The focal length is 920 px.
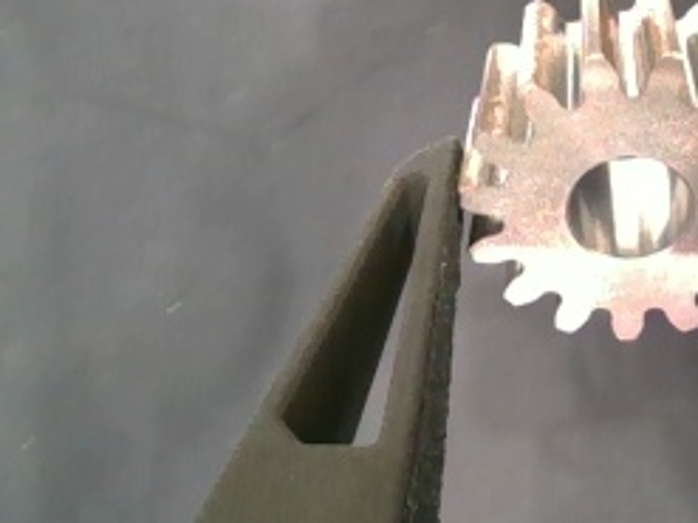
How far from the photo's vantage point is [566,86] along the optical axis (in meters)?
0.10

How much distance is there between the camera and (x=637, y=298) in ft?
0.37

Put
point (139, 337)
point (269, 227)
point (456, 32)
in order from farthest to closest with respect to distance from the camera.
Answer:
point (139, 337)
point (269, 227)
point (456, 32)

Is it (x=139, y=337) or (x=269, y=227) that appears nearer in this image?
(x=269, y=227)

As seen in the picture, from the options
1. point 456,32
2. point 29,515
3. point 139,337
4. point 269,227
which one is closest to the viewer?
point 456,32

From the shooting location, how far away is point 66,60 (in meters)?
0.22

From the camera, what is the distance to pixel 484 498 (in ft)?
0.93

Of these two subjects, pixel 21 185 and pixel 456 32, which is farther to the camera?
pixel 21 185

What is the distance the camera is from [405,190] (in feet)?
0.36

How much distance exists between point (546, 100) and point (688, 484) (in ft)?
0.69

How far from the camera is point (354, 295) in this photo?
95 millimetres

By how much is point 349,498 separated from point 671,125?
2.15 inches

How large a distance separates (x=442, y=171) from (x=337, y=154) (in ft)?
0.38

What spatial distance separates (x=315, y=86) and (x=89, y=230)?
0.228ft

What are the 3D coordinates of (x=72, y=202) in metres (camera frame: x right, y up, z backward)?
(-0.065, 0.015, -0.241)

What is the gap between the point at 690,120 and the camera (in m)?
0.10

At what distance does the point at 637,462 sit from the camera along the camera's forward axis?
0.27 metres

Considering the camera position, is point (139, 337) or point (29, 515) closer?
point (139, 337)

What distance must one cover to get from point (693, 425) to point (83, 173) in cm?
18.0

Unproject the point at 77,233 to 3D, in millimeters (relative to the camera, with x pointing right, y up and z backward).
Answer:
(-65, 8, -245)

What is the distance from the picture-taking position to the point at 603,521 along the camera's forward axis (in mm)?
285

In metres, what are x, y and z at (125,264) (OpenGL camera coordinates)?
(-0.054, 0.000, -0.249)
